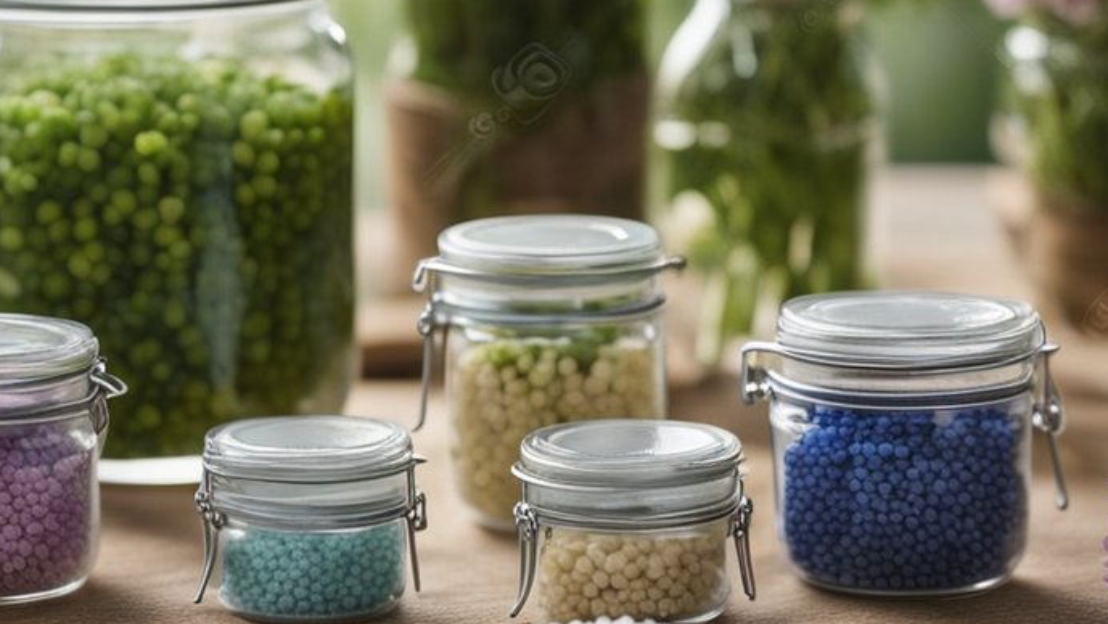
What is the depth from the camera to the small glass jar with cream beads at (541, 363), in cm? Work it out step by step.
Opposite edges: (510, 217), (510, 532)
Actual size parallel to the image plane: about 8.5 cm
Size in pixels = 532 - 217 = 315 px
Focal length: about 4620 px
Distance from the camera = focal length * actual size / size in pixels = 4620 * 8.5 / 315 = 124.7 cm
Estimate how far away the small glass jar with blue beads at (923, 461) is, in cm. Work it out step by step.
Opposite edges: (742, 397), (1061, 399)
Actual size parallel to the image plane: about 8.1 cm
Size in pixels = sqrt((1061 - 742)^2 + (399 - 397)^2) = 319 px
Distance from the camera = focal length * actual size / size in pixels = 4620 * 8.1 / 319 = 117.3 cm
